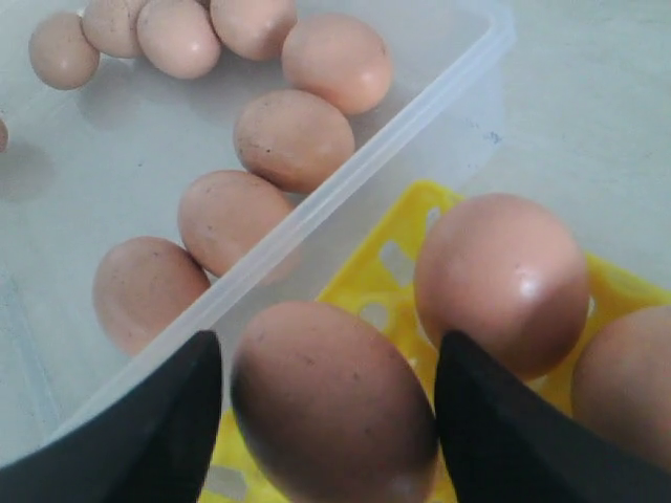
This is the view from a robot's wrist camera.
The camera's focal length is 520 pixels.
<question>Tell me the distance between the camera and pixel (565, 261).</question>
<answer>Looks like 11.9 cm.</answer>
<question>Can you see whether pixel (93, 266) or pixel (458, 471) is farther from the camera?</question>
<answer>Farther: pixel (93, 266)</answer>
<question>For the yellow tray located at (388, 262) and the brown egg located at (330, 403), which is farther from the camera?</question>
<answer>Farther: the yellow tray</answer>
